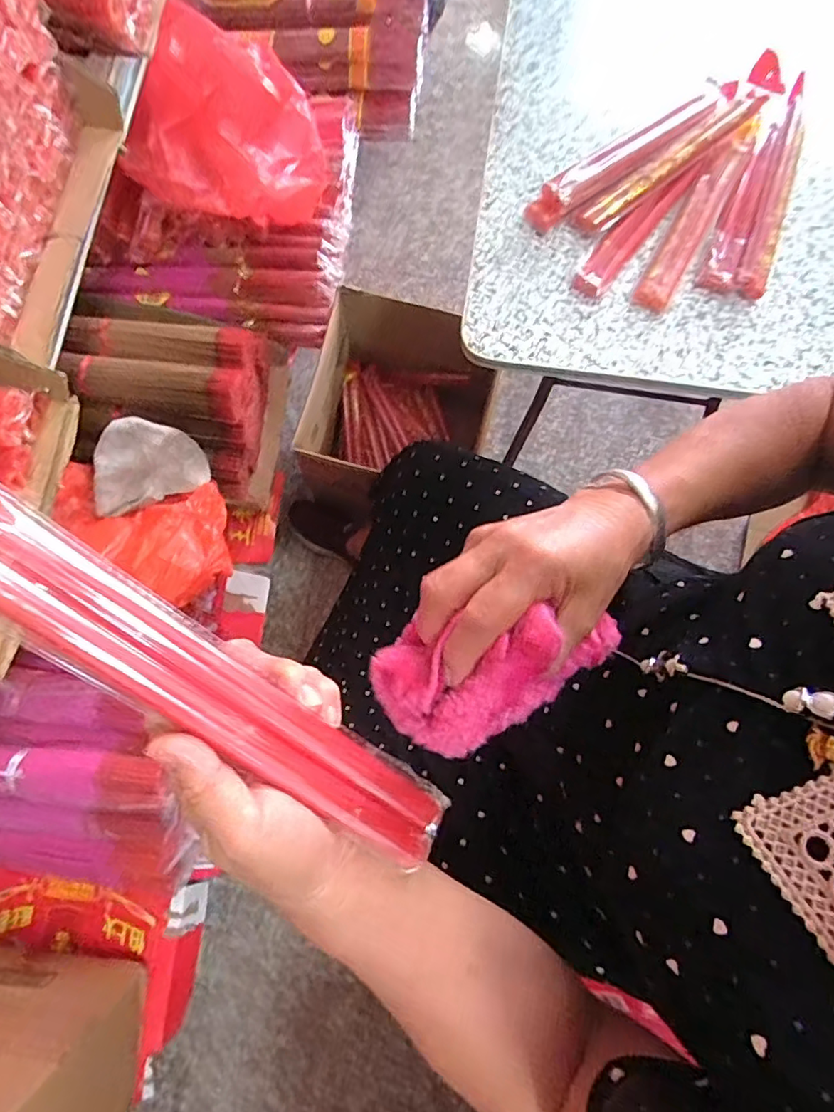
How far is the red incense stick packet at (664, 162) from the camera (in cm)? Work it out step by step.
Edges: (579, 230), (762, 94)
Physical span ≈ 25.8 cm
Span in pixels = √((762 - 579)² + (230 - 94)²) = 228 px
Focal length ≈ 550 px
Distance = focal length × physical span / span in pixels = 550 × 25.8 / 228 = 62.2 cm
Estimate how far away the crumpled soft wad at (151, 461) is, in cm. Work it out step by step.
Edges: (92, 468), (210, 468)
Physical span ≈ 18.3 cm
Span in pixels = 210 - 92 = 118 px
Distance = focal length × physical span / span in pixels = 550 × 18.3 / 118 = 85.3 cm
